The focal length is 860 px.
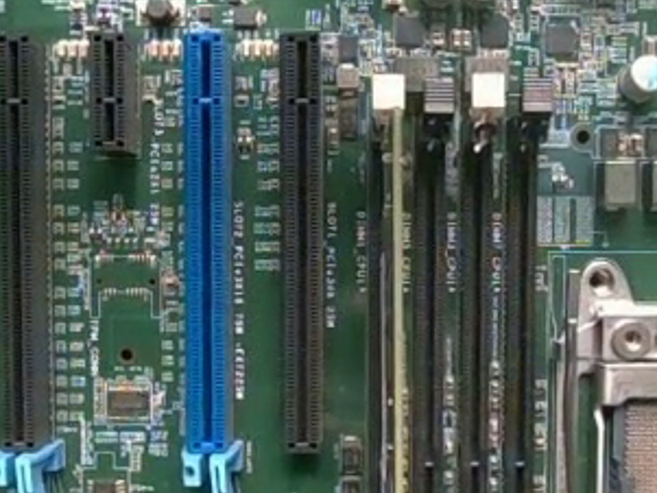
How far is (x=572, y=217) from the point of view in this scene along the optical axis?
0.641 ft

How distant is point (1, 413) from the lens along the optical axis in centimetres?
19.7

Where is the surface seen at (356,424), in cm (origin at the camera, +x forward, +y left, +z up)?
(19.6, -0.7, -4.1)

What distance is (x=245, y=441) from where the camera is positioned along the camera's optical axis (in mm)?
196

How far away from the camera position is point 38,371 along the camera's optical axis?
19.3 cm

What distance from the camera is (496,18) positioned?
0.640 feet

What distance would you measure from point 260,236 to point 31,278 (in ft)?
0.172

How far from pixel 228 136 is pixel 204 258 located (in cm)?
2.8

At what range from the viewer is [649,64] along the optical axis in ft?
0.620

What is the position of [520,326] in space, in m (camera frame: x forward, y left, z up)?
(0.194, -0.044, -0.018)

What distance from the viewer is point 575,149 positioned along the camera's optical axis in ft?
0.641

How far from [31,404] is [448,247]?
0.327 feet

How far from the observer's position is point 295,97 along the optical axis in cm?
18.9

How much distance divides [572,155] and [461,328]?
4.7cm

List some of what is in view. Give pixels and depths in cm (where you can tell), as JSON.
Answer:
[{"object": "ram", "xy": [402, 363]}, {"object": "green board", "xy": [129, 254], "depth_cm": 19.7}]
